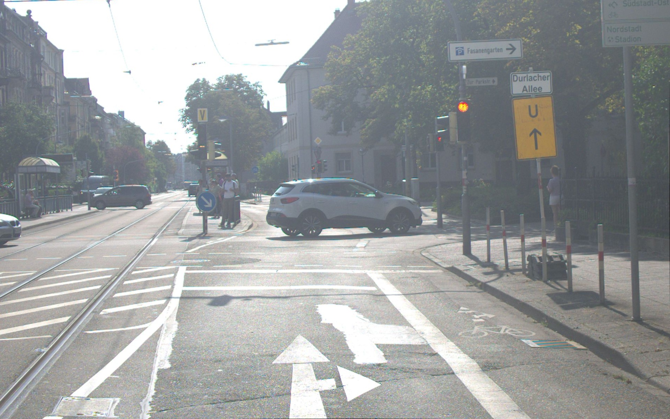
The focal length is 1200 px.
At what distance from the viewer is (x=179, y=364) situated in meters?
10.4

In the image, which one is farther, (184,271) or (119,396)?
(184,271)

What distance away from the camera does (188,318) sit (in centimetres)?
1372

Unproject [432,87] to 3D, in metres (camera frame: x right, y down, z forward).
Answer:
(3.66, -4.29, 43.88)

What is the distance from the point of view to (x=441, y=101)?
44.3 metres

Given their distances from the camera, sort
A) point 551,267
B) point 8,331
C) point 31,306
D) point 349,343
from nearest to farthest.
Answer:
point 349,343 → point 8,331 → point 31,306 → point 551,267

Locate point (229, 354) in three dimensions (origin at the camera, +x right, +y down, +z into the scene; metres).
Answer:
(-0.94, 1.35, 10.88)

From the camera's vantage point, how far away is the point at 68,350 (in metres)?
10.7

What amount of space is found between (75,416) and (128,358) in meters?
2.52

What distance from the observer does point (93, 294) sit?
54.2ft

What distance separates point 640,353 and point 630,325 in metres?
1.62

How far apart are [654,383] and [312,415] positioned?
306cm

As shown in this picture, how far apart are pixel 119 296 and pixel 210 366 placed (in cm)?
651

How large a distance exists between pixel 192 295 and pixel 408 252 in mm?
9694

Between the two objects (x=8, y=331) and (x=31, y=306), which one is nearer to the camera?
(x=8, y=331)

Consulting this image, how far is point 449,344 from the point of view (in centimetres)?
1167

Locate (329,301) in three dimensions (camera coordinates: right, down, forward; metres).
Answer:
(-0.04, 1.25, 15.60)

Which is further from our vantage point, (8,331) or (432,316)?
(432,316)

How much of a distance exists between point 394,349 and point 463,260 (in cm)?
1171

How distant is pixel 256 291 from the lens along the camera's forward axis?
17100 mm

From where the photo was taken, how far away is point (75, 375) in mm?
9570

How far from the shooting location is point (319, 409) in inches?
327

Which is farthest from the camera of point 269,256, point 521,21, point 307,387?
point 521,21
